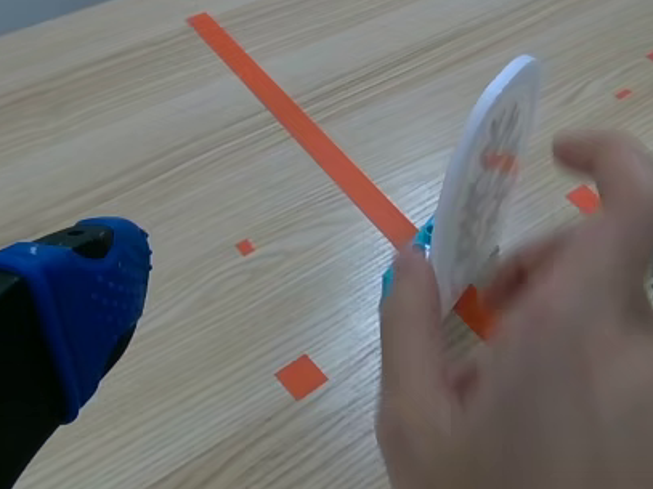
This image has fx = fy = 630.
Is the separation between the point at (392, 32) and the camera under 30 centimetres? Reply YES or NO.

NO

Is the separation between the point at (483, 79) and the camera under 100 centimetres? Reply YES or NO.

YES

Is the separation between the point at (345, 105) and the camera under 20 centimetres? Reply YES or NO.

NO

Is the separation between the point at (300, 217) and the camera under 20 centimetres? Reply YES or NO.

NO

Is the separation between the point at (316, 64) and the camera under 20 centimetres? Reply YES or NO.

NO

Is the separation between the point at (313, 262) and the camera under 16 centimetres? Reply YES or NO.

NO

